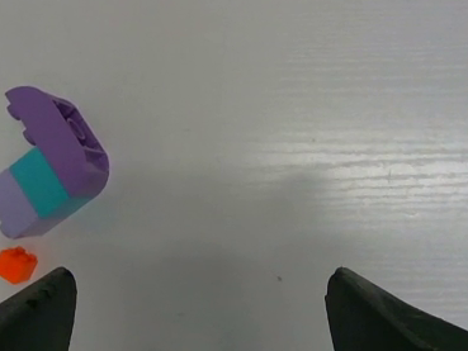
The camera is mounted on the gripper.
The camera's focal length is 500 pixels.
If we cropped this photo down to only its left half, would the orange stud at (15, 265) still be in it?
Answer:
yes
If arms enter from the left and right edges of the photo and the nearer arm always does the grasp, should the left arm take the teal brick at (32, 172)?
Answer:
yes
